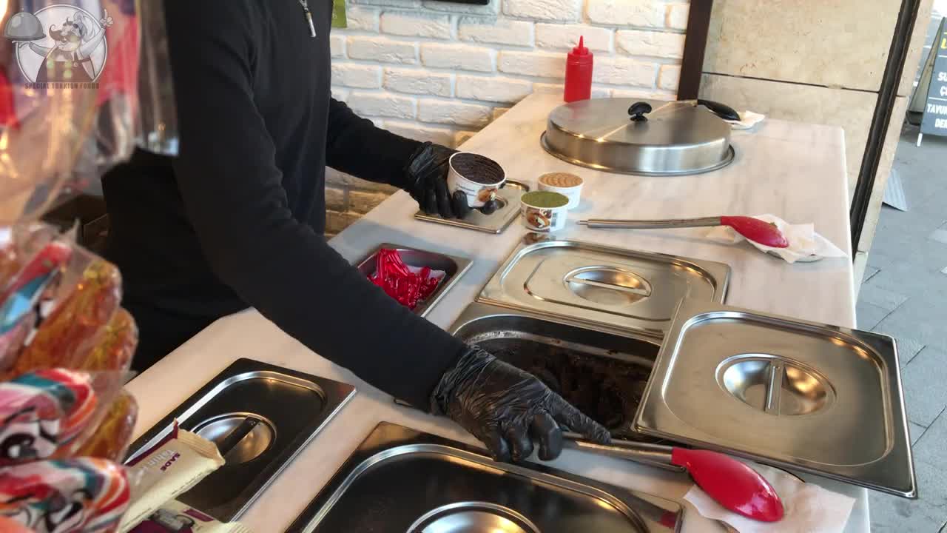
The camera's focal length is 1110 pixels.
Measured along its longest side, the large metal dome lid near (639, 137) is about 0.32 m.
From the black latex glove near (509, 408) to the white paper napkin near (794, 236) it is 0.66 m.
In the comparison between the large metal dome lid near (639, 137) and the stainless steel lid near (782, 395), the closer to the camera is the stainless steel lid.
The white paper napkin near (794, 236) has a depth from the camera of 1.58 m.
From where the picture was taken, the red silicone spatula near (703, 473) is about 1.07 m away.
